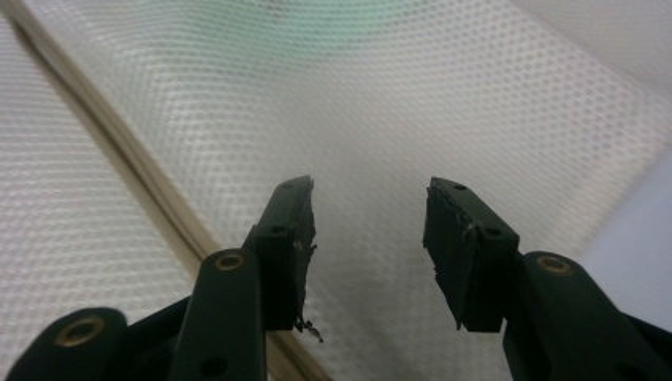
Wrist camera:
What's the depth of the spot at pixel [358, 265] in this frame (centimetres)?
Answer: Approximately 13.2cm.
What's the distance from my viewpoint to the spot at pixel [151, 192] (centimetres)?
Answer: Approximately 14.1cm.
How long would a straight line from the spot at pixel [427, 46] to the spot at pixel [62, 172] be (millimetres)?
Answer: Approximately 176mm.
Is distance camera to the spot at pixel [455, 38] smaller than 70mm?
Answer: No.
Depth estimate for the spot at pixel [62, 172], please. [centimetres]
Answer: Approximately 14.4cm.
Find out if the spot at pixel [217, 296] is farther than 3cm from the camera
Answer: Yes.
